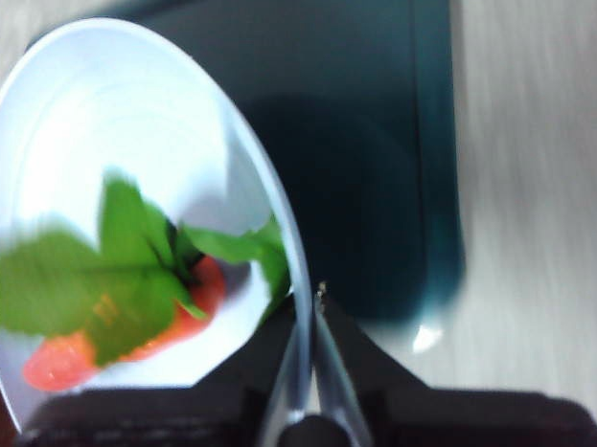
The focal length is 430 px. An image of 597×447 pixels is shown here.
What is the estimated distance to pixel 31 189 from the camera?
0.659ft

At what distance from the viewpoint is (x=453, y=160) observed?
0.155m

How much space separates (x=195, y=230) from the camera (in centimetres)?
16.5

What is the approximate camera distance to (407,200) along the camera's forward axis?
0.165 meters

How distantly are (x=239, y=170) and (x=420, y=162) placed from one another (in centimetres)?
6.8

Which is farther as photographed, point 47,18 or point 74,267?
point 47,18

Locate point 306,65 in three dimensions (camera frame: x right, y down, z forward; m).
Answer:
(0.003, -0.067, 0.184)

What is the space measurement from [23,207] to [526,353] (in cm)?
22.0

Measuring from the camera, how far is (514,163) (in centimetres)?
15.2

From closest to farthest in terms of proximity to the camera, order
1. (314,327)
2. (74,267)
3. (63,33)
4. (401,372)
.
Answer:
(401,372) → (314,327) → (63,33) → (74,267)

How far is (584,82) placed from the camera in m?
0.140

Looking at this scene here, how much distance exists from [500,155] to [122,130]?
0.481 feet

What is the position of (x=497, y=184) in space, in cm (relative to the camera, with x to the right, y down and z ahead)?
(7.2, -1.4, 15.5)

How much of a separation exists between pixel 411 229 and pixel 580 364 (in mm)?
72

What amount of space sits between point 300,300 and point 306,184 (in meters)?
0.085

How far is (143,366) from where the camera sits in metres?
0.185

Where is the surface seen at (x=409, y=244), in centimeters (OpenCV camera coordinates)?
(4.3, 0.8, 16.6)

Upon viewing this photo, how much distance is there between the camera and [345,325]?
0.106m

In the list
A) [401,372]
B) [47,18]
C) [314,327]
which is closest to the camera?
[401,372]

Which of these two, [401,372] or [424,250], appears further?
[424,250]

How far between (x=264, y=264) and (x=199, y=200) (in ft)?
0.123

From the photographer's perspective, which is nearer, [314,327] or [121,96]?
[314,327]

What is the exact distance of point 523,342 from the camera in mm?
154
